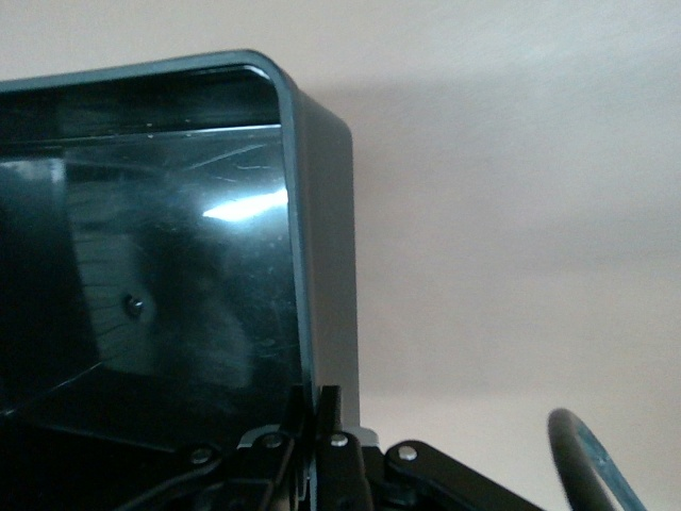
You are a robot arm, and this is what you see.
Which one is more distant from the lens: the bin seen at (321, 213) or the spot at pixel (109, 142)?
Of the bin seen at (321, 213) and the spot at pixel (109, 142), the camera is farther from the spot at pixel (109, 142).
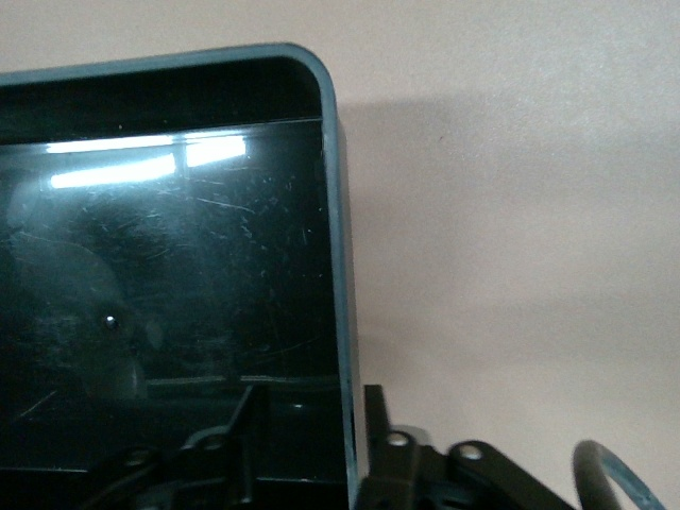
Which one is more distant from the lens: the spot at pixel (522, 412) or the box wall seen at (337, 266)?
Of the spot at pixel (522, 412) and the box wall seen at (337, 266), the camera is farther from the spot at pixel (522, 412).
